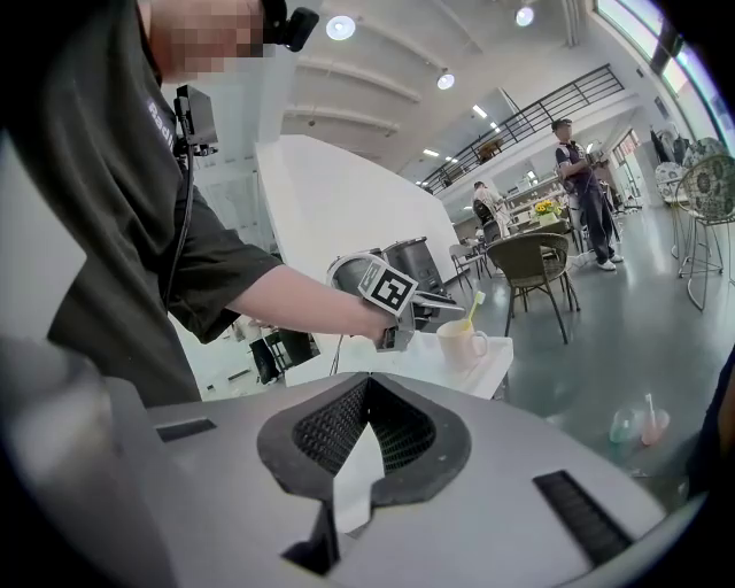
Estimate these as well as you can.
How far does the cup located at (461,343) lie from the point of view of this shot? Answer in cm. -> 33.1 centimeters
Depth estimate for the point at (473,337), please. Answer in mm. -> 332 millimeters
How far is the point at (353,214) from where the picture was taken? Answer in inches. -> 98.5 inches
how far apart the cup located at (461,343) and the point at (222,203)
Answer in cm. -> 312.7 centimeters
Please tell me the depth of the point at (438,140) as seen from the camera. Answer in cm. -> 477.8 centimeters
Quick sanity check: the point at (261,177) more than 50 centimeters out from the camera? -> yes
